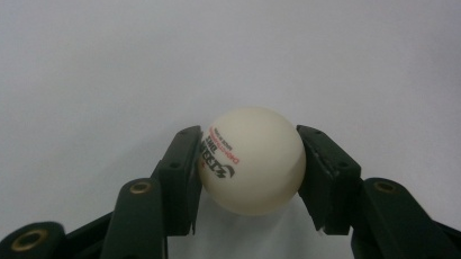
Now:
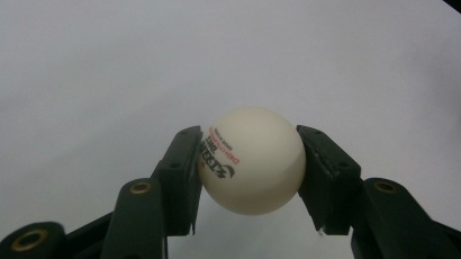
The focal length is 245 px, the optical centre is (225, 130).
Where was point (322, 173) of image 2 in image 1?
on the gripper
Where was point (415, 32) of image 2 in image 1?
[427, 13]
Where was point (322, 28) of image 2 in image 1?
[273, 41]
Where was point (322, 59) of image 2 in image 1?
[277, 100]
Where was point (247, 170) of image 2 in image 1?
moved
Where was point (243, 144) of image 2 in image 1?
moved
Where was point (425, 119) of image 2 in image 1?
out of view
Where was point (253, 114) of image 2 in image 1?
moved
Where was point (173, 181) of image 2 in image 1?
on the gripper
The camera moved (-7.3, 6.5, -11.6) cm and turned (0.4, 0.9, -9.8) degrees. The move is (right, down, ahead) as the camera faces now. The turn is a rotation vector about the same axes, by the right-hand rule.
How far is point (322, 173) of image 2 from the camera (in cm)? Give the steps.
Match in image 1: it moves with the camera, so can't triangulate
Depth ~ 6.7 cm
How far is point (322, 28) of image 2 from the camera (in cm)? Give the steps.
Match in image 1: (273, 41)
Lens distortion: small
Corrected for the turn = (273, 41) rotated by (-0.4, -0.9, 9.8) degrees = (283, 52)
Disparity in x = 283 - 322 = -39 px
Pixels from centre = 283 - 225 = 58 px
Depth = (focal length * move right - pixels from centre * move ahead) / disparity = (245 * (-7.3) - 58 * (-11.6)) / (-39) = (-1788.5 - (-672.8)) / (-39) = -1115.7 / (-39) = 28.6 cm
